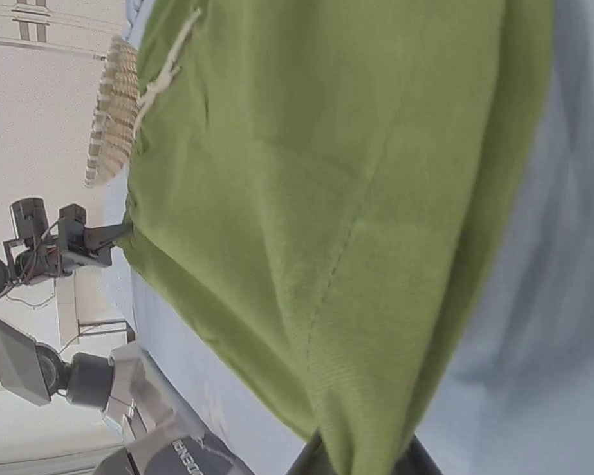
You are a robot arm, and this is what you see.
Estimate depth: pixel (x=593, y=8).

5 cm

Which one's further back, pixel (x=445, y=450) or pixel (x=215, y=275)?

pixel (x=215, y=275)

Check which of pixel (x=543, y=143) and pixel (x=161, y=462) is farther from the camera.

pixel (x=161, y=462)

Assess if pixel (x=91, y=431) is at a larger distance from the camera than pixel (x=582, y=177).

yep

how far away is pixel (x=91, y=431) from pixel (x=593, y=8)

450 cm

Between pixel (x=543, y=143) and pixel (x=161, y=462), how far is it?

33 cm

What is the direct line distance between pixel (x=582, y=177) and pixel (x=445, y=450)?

9 cm

